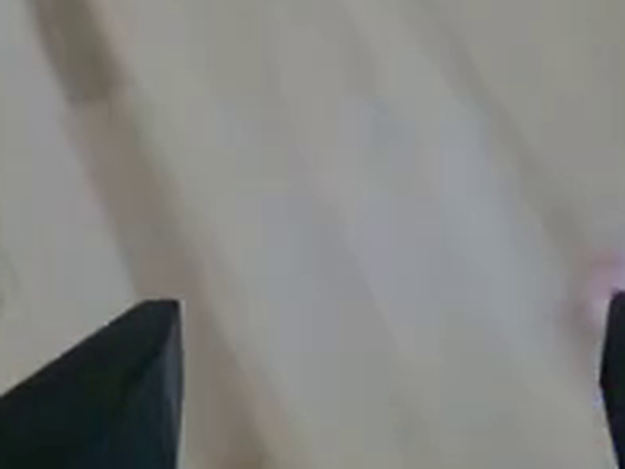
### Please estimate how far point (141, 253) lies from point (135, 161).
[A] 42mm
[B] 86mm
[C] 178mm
A

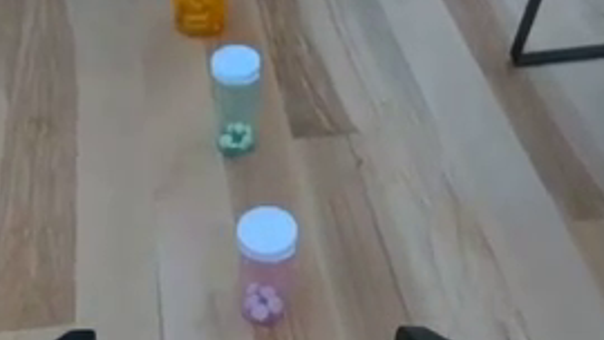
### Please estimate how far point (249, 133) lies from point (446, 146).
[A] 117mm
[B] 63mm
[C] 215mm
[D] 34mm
A

